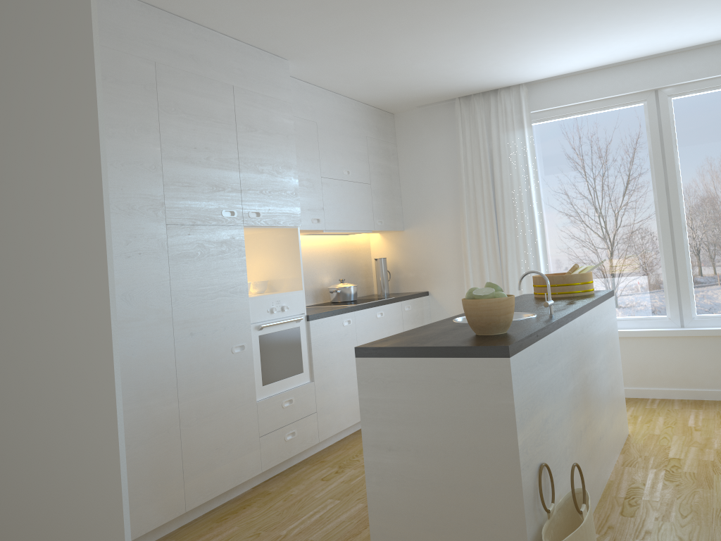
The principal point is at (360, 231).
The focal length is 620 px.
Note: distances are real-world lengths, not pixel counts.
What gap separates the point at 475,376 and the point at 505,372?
0.11 metres

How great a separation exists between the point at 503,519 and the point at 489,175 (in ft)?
12.6

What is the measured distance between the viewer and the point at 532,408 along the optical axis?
2.25 meters

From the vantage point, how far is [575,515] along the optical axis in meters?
2.41

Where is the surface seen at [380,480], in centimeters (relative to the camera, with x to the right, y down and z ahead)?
(7, 93, 232)

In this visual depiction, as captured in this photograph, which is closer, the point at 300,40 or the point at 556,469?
the point at 556,469

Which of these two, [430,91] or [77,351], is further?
[430,91]

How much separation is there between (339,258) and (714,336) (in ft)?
10.2

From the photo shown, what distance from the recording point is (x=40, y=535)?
1886 millimetres

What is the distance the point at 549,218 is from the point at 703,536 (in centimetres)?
318

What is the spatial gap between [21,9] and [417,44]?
2733 mm

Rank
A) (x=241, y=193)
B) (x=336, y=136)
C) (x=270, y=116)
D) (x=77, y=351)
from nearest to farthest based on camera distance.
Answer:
(x=77, y=351), (x=241, y=193), (x=270, y=116), (x=336, y=136)

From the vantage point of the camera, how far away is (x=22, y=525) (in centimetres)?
193

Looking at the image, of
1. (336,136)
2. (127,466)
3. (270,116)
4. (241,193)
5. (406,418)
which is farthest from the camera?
(336,136)

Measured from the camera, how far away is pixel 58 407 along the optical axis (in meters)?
1.84

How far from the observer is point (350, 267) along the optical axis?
19.3 feet

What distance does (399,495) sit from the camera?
2279 millimetres

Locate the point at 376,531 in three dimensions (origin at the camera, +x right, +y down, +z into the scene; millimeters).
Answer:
(59, 1121, 2327)

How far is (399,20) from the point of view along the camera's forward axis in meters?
3.76

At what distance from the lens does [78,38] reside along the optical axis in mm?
1806

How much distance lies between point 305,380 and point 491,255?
2.24 metres

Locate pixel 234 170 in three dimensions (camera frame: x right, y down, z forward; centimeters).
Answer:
(-75, -36, 369)

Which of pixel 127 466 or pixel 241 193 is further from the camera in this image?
pixel 241 193
